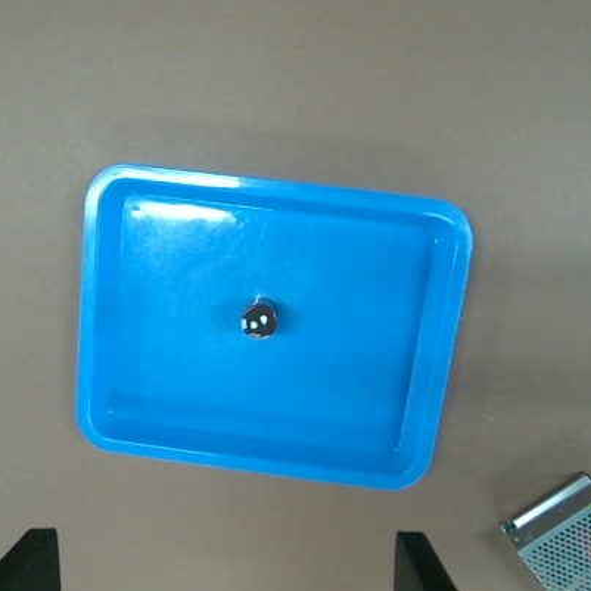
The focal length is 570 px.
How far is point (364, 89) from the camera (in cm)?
48.7
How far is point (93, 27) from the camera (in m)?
0.488
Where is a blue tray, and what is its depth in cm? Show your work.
Pixel: (332, 398)
Opposite edges: (81, 300), (451, 350)
Size in the image = √((451 - 81)² + (350 - 300)²) = 373 px
Physical size ≈ 33.3 cm
Distance = focal length · physical size / size in the image = 570 · 33.3 / 373 = 50.9 cm
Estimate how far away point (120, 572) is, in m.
0.606
